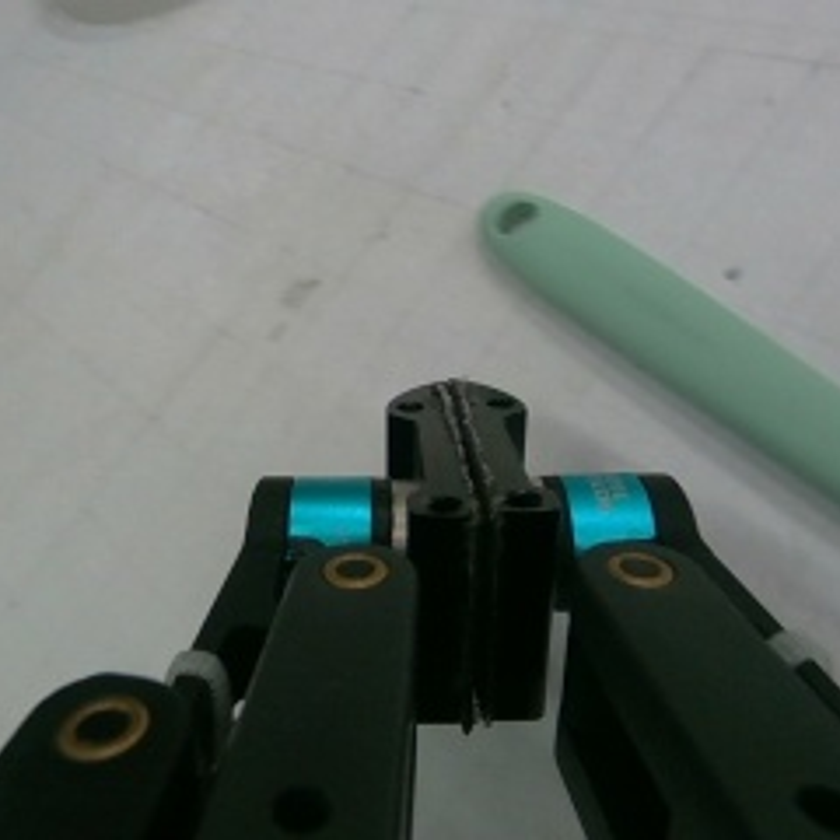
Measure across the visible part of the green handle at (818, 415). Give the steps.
True size ≈ 1.2 cm
Edge pixels: (785, 463), (839, 386)
Size in pixels = √((839 - 785)² + (463 - 386)²) = 94 px
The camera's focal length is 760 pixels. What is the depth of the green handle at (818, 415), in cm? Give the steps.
Depth = focal length · true size / size in pixels = 760 · 1.2 / 94 = 9.7 cm
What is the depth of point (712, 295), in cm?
11.9
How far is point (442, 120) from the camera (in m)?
0.165
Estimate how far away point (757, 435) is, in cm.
10.4
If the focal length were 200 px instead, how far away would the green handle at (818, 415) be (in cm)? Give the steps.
Depth = focal length · true size / size in pixels = 200 · 1.2 / 94 = 2.6 cm
